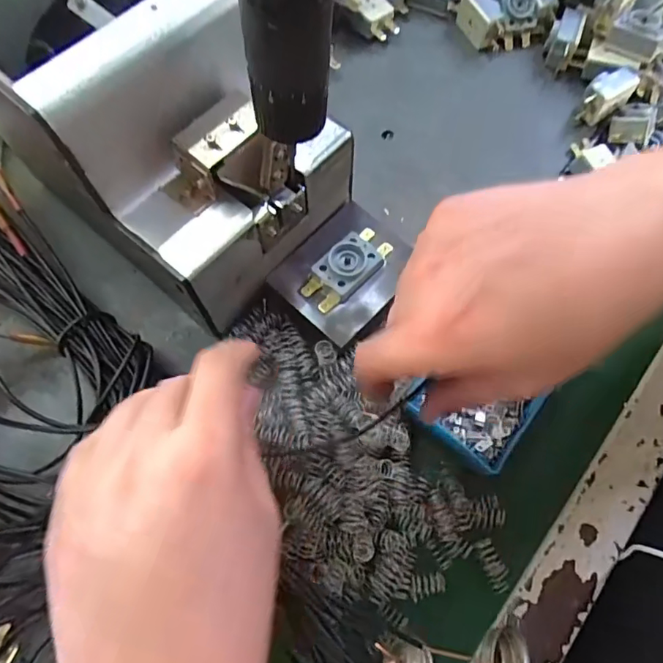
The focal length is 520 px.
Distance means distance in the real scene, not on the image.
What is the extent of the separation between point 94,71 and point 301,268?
5.84 inches

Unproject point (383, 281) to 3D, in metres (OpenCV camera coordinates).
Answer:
(0.032, -0.031, 0.317)

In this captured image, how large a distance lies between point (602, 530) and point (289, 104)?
0.994ft

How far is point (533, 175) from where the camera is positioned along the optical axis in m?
0.380

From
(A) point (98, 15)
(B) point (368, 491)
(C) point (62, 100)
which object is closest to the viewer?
(C) point (62, 100)

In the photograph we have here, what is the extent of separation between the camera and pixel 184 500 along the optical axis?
17.5 centimetres

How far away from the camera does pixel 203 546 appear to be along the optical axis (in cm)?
17.0

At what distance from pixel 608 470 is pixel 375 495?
0.502 feet

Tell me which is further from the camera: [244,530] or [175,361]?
[175,361]

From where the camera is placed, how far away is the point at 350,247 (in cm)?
31.0

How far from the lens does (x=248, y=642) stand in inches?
6.39

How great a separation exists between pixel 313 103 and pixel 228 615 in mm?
194

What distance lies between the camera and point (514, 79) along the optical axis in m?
0.396

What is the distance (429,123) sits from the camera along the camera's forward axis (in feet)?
1.273

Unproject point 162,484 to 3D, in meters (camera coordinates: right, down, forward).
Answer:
(-0.056, 0.051, 0.177)

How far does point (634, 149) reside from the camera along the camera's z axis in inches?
15.14

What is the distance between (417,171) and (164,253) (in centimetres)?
20.6

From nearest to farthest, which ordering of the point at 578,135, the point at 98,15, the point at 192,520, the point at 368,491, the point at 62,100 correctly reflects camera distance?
the point at 192,520
the point at 62,100
the point at 98,15
the point at 368,491
the point at 578,135

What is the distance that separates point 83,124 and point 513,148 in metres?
0.293

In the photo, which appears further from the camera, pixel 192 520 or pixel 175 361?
pixel 175 361

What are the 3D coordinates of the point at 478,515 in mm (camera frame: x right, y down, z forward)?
(89, 112, 316)

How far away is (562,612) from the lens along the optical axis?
0.302 meters

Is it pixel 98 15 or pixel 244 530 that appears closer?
pixel 244 530
